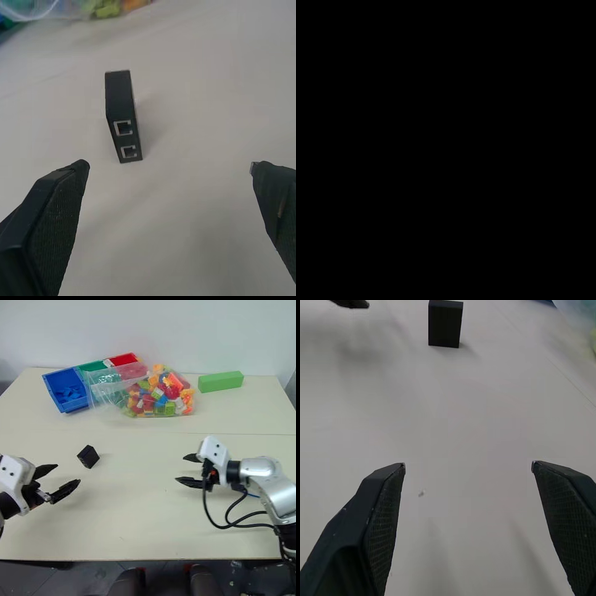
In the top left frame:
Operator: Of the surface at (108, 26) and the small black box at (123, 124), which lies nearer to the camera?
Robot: The small black box at (123, 124)
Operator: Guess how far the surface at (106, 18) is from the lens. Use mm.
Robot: 356 mm
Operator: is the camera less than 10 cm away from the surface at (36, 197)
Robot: Yes
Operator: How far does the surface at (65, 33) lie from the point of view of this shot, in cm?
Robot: 34.8 cm
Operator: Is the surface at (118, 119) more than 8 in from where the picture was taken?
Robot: No
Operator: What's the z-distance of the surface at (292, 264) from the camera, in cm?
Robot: 7.2 cm
